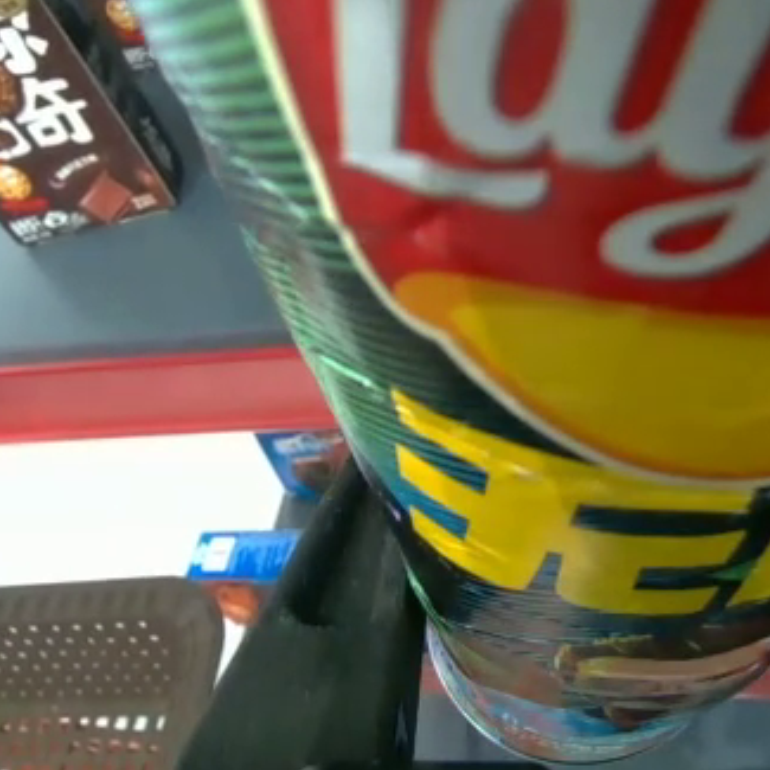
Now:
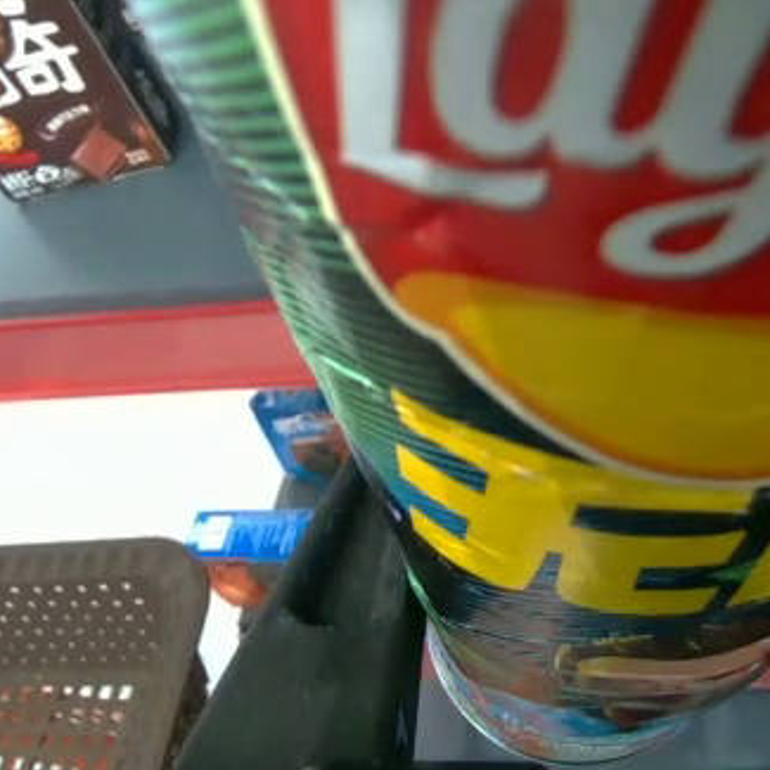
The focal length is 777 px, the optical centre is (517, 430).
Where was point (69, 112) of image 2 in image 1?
[78, 161]
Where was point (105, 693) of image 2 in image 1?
[121, 723]
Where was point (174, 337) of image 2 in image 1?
[184, 381]
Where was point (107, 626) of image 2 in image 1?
[122, 661]
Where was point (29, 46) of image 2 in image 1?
[39, 101]
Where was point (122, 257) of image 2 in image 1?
[131, 303]
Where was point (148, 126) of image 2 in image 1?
[153, 172]
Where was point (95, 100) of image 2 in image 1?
[103, 150]
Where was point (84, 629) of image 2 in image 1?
[99, 663]
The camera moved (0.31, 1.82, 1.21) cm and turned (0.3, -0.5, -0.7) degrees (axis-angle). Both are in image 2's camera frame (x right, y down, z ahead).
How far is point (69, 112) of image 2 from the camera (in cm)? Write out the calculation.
Same point in image 1: (78, 161)
Lens distortion: small
Without the rotation = (78, 161) rotated by (-0.3, 0.5, 0.7) degrees = (91, 162)
Shift in y = 162 − 112 = 50 px
Pixels from centre = 162 − 430 = -268 px
Depth = (focal length × move down − pixels from centre × move ahead) ÷ shift = (777 × 1.82 − (-268) × 1.21) ÷ 50 = (1414.14 − (-324.28)) ÷ 50 = 1738.42 ÷ 50 = 34.8 cm
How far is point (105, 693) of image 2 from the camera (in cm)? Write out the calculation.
Same point in image 1: (121, 723)
Lens distortion: small
Without the rotation = (121, 723) rotated by (-0.3, 0.5, 0.7) degrees = (125, 722)
Shift in y = 722 − 693 = 29 px
Pixels from centre = 722 − 430 = 292 px
Depth = (focal length × move down − pixels from centre × move ahead) ÷ shift = (777 × 1.82 − 292 × 1.21) ÷ 29 = (1414.14 − 353.32) ÷ 29 = 1060.82 ÷ 29 = 36.6 cm
